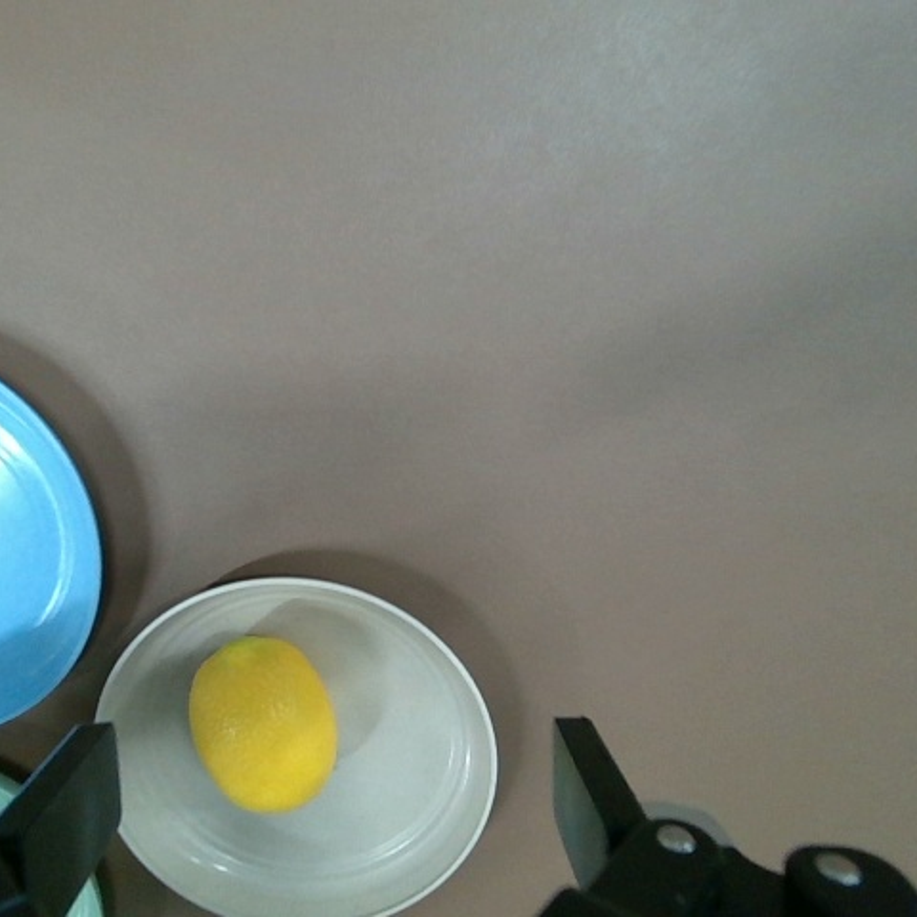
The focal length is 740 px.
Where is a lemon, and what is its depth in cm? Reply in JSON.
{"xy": [260, 707], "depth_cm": 32.1}
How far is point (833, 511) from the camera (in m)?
0.344
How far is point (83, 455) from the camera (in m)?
0.355
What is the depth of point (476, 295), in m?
0.329
